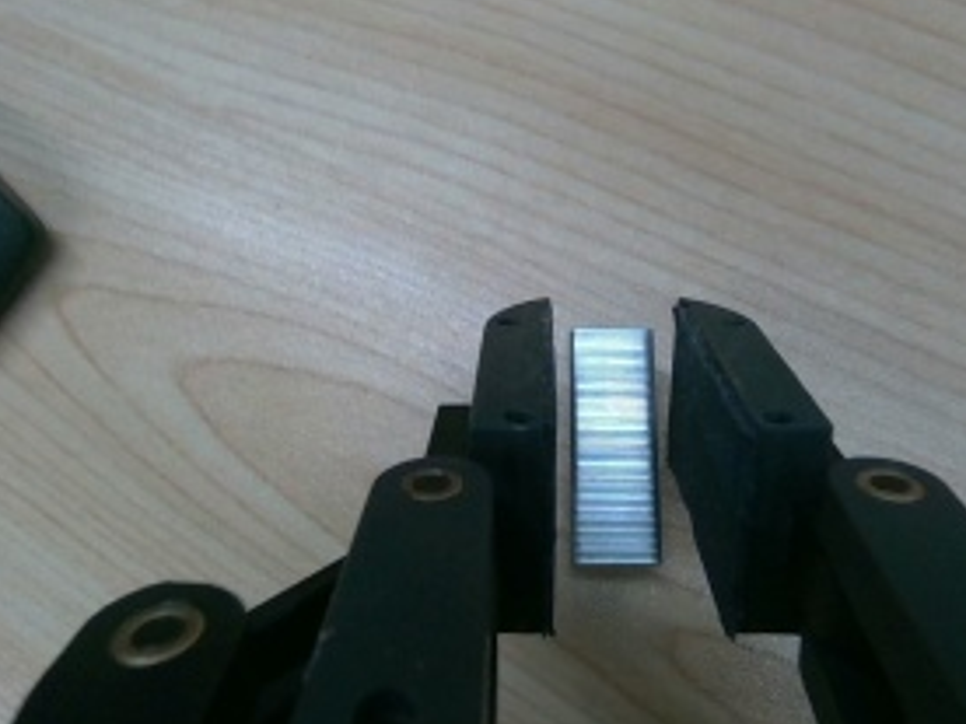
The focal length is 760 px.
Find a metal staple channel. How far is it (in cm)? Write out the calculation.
Location: (617, 540)
Edge pixels: (613, 329), (618, 564)
Span in pixels = √((618 − 613)² + (564 − 329)²) = 235 px
Real span ≈ 3.3 cm
Depth = focal length × real span / span in pixels = 760 × 3.3 / 235 = 10.7 cm
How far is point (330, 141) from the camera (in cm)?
14.1
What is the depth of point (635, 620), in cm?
11.3
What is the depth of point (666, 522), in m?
0.098
